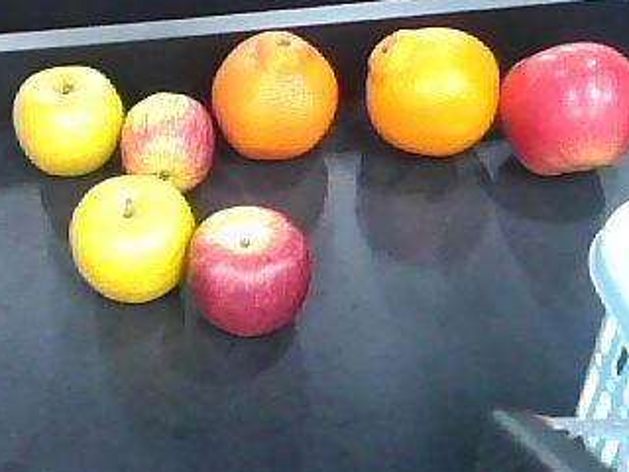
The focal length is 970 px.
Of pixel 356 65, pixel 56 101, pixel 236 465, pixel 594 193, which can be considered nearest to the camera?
pixel 236 465

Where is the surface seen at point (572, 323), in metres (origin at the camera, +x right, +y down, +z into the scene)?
(0.159, 0.055, 0.639)

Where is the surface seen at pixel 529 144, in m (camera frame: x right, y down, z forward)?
(0.146, -0.063, 0.700)

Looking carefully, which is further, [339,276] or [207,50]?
[207,50]

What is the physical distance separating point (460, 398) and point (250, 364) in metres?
0.125

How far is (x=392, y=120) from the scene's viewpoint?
0.701 m

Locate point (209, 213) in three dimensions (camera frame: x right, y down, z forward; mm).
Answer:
(-74, -16, 688)

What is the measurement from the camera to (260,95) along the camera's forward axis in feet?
2.233

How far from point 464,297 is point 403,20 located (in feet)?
0.756

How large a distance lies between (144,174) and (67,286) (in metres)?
0.096

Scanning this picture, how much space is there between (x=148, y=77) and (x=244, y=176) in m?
0.115

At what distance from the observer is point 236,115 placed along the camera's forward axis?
0.691 metres

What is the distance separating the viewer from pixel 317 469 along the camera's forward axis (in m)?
0.551

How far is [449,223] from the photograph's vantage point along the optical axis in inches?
27.36

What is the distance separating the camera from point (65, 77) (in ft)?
2.242

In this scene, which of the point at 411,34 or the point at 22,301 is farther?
the point at 411,34

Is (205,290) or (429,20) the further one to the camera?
(429,20)

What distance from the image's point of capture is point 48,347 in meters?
0.597

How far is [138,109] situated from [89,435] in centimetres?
24.2

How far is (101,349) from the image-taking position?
1.965 feet

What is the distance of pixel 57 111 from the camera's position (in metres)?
0.662

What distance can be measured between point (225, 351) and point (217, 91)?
8.10 inches

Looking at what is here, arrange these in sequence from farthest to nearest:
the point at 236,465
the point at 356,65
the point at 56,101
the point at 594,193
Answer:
the point at 356,65 → the point at 594,193 → the point at 56,101 → the point at 236,465
